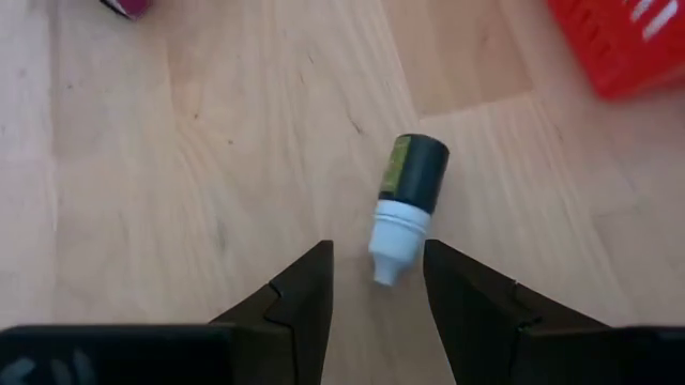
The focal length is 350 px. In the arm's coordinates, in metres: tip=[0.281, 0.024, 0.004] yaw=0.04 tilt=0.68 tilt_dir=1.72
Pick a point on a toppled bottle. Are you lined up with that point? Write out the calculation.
Toppled bottle: pixel (408, 203)
Spot straight below the gripper: (377, 253)
Error right in the image ≈ 0.010 m
Error up in the image ≈ 0.014 m
Image right, in the arm's axes = (cos(yaw), sin(yaw)) = (cos(0.04), sin(0.04)) = (0.999, 0.040)
Image up, in the arm's axes = (-sin(yaw), cos(yaw)) = (-0.040, 0.999)
Move = error right × image right + error up × image up = 0.010 × (0.999, 0.040) + 0.014 × (-0.040, 0.999) = (0.009, 0.014) m
Goal = tip + move = (0.281, 0.024) + (0.009, 0.014) = (0.290, 0.038) m
Length of the move = √(0.009² + 0.014²) = 0.017 m
Lined up (within 0.02 m)? 0.017 < 0.02, so yes
